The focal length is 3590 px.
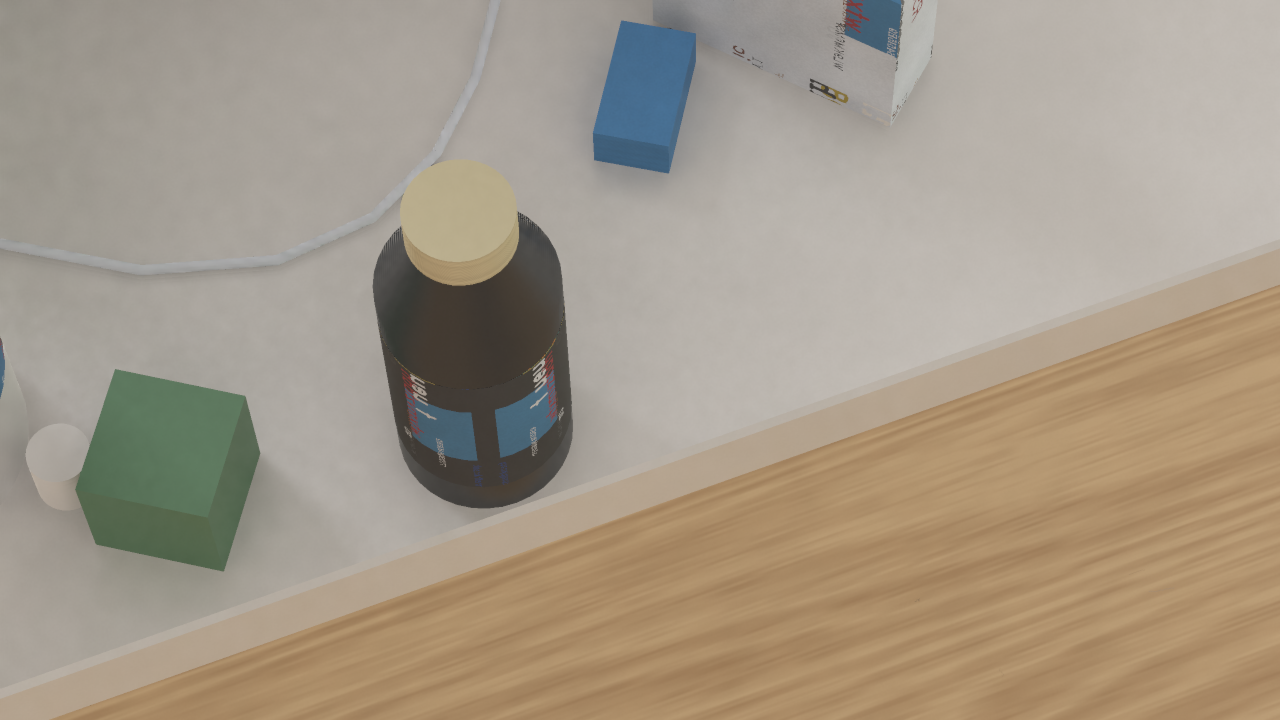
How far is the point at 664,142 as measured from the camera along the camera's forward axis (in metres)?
1.06

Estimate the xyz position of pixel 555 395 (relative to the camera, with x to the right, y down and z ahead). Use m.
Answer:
(-0.023, 0.010, 0.988)

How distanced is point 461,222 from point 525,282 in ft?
0.10

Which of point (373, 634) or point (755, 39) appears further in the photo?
point (373, 634)

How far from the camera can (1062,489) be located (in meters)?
1.83

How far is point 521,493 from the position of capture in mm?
1022

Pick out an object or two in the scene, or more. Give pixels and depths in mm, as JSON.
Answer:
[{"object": "cap", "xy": [57, 464], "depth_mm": 1011}, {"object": "cube", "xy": [168, 470], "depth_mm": 990}]

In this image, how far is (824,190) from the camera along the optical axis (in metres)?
1.07

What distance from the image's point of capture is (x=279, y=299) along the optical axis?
3.465 ft

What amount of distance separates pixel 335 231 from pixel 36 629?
148 millimetres

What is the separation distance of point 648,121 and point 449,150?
62 mm

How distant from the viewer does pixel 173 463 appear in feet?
3.25

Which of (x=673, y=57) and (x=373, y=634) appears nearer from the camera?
(x=673, y=57)

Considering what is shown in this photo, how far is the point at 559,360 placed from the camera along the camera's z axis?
0.98 m

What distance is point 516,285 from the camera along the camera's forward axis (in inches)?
36.81

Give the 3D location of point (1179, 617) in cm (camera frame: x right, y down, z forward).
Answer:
(27.1, 12.9, 180.3)

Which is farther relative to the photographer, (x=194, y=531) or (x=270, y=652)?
(x=270, y=652)

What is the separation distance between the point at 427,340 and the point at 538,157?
5.85 inches
